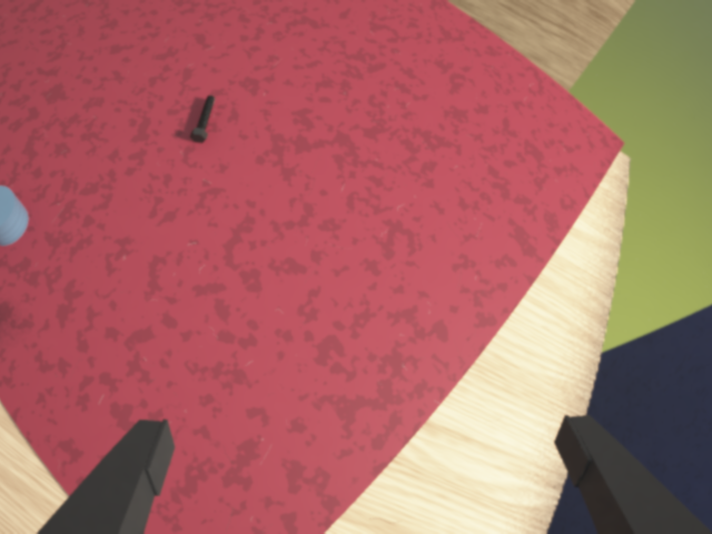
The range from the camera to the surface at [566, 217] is 11.9 in.
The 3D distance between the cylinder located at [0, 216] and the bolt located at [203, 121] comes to 5.2 in.
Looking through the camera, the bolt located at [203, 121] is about 10.6 in away.
